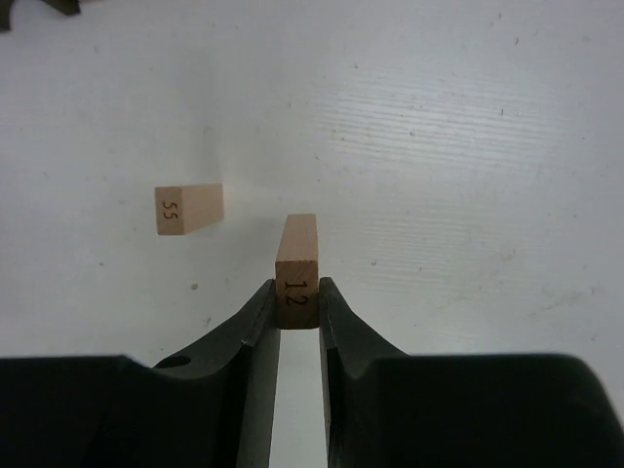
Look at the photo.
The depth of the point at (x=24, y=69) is 25.8 centimeters.
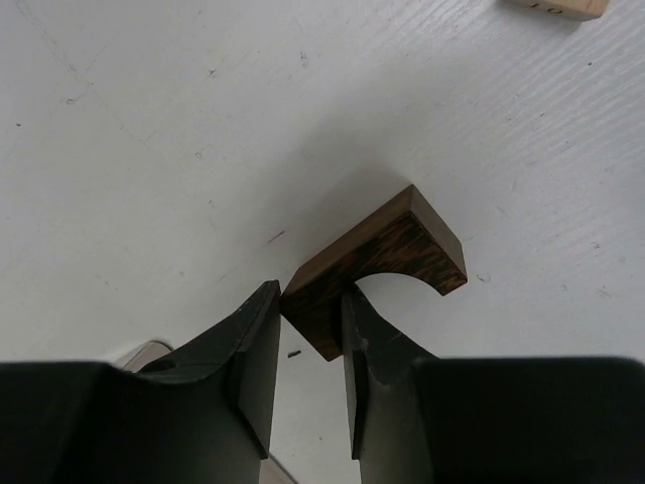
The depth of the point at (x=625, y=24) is 10.8 centimeters.
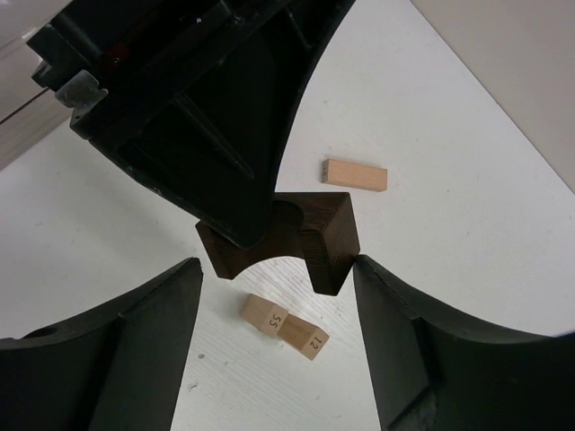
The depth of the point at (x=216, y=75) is 10.3 centimeters.
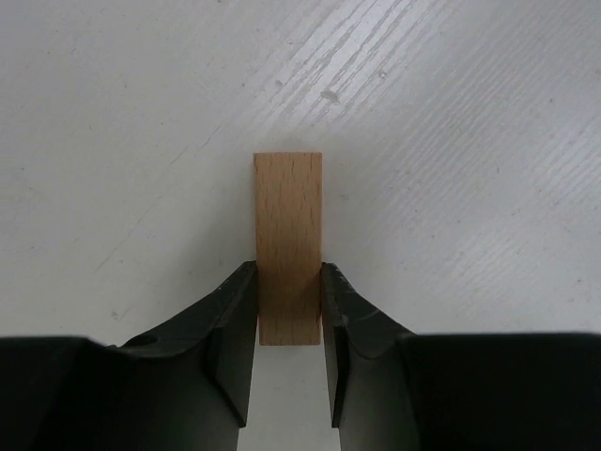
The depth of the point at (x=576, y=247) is 14.6 centimeters.
